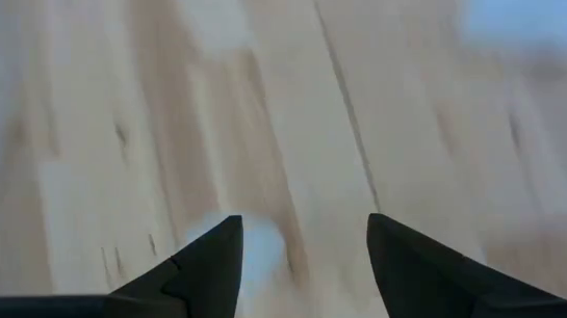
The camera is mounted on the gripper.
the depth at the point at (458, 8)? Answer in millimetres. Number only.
192

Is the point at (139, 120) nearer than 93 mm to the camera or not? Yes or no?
no

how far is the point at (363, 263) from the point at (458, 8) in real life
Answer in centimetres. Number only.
15.0

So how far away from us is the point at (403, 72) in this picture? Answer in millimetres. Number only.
192

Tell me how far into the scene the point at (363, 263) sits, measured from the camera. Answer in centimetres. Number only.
17.9

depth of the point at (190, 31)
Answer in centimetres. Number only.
22.7

